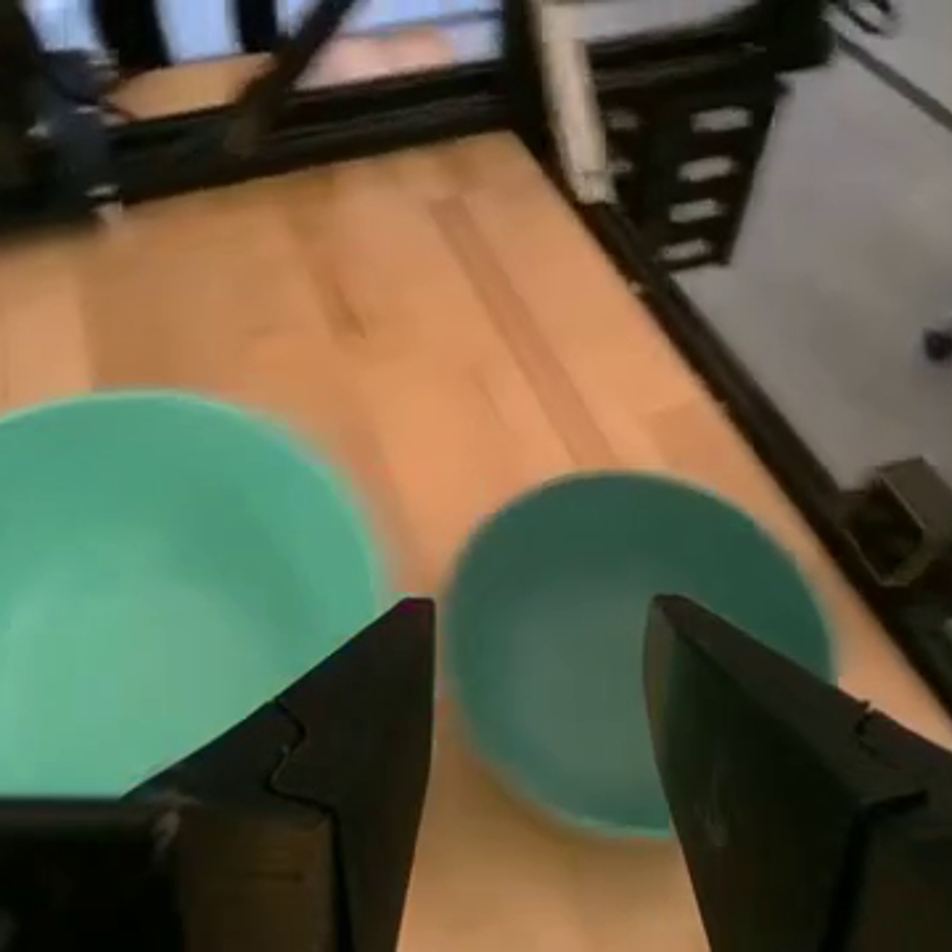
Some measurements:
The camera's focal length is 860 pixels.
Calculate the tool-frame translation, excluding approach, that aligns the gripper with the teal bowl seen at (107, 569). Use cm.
The gripper should go 14.3 centimeters to the left and 8.1 centimeters down.

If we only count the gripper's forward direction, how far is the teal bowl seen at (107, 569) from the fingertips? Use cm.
Roughly 18.7 centimeters.

